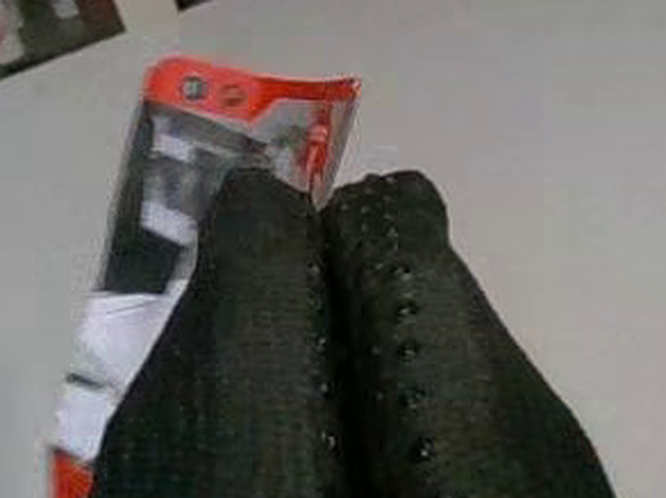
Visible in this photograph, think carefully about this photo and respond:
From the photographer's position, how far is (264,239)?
0.08 m

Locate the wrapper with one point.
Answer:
[205,194]

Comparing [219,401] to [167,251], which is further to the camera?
[167,251]

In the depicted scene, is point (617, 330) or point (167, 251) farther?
point (617, 330)

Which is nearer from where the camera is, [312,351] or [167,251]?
[312,351]

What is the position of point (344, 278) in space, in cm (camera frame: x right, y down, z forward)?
(0.1, 0.2, 8.1)

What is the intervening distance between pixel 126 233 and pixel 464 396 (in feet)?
0.28

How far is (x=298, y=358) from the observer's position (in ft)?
0.22

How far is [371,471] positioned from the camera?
0.07 metres

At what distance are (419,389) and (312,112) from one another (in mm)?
75

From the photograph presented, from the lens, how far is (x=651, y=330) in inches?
9.84

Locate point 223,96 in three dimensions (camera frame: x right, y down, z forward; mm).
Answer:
(-17, -23, 137)

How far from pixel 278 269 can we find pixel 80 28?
97.7 cm

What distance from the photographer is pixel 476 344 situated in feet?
0.23

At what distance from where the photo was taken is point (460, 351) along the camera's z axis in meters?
0.07

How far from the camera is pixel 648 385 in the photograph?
0.24 m

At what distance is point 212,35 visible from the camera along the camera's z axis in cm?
50.7
